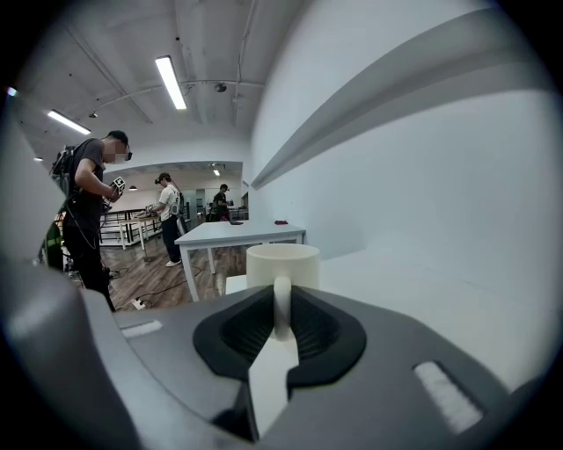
(1) Distance from the spot at <248, 162> to the handle at <281, 304>?
Solution: ~3.7 m
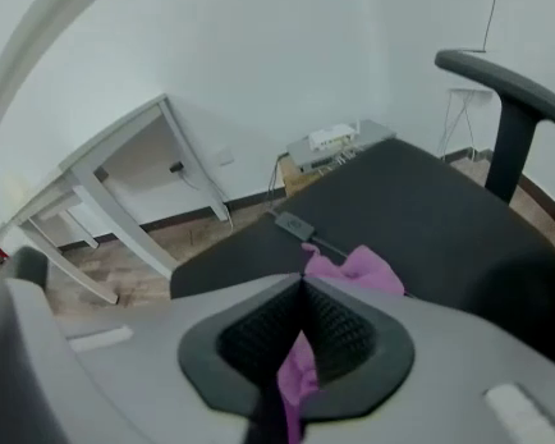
(2) Distance from the purple cloth at <359, 271> to the spot at <201, 280>?
Solution: ~0.2 m
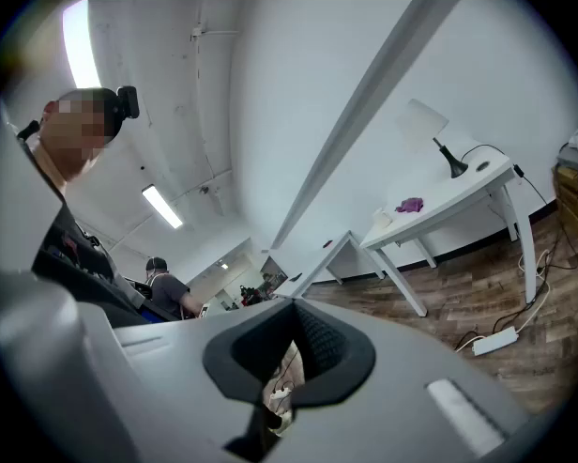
(3) Distance from the spot at <319, 270> to the spot at <197, 180>?
Solution: ~2.8 m
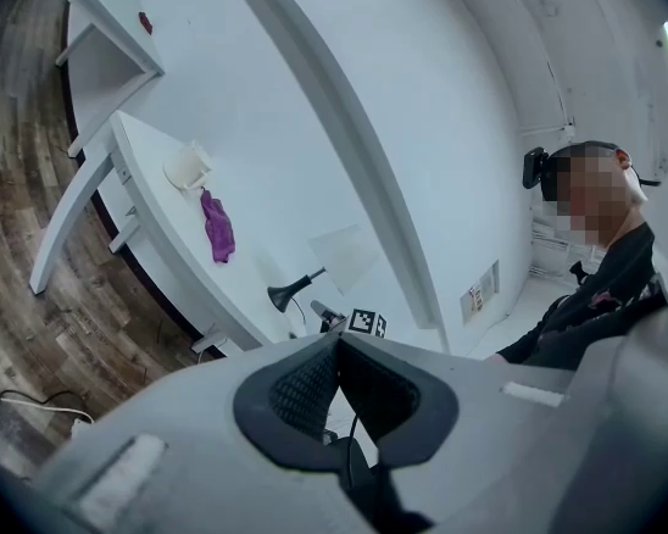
(4) Distance from the lamp at <344, 256> to the cup at <188, 166>?
Solution: ~0.5 m
